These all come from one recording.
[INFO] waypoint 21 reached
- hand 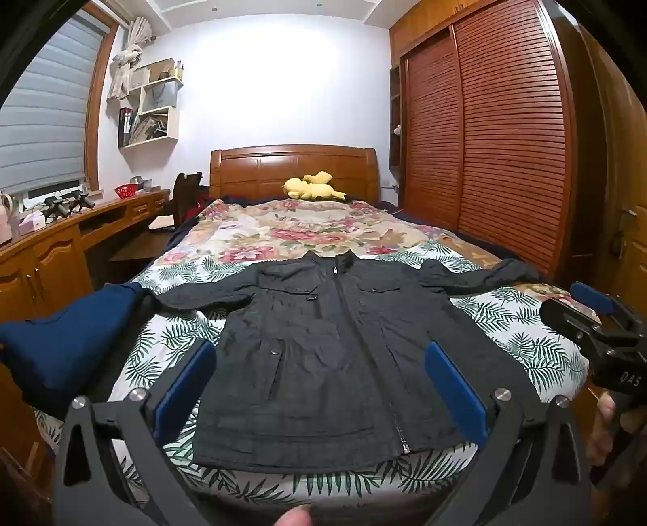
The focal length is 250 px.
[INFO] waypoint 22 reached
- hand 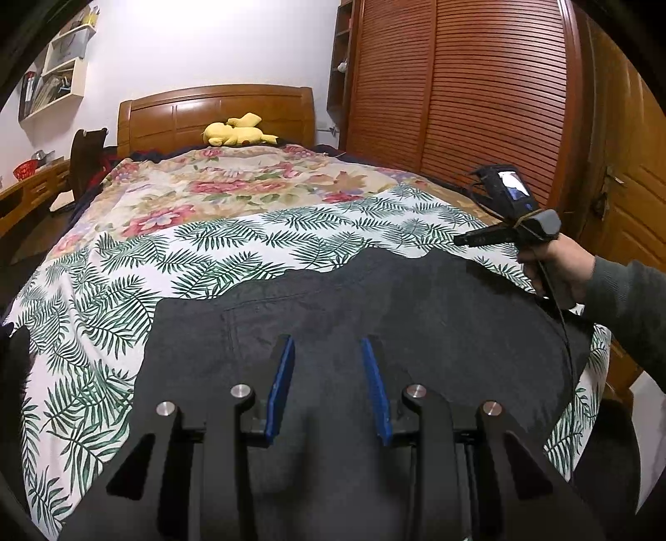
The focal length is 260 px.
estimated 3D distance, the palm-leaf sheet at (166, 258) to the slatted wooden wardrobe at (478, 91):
46.6 in
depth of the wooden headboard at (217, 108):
52.4 in
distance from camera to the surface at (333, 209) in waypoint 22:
25.8 in
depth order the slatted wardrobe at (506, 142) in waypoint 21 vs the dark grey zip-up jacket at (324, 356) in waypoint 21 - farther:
the slatted wardrobe
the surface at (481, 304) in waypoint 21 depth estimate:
21.5 in
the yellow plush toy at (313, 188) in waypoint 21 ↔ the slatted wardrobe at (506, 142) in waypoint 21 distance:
55.2 in
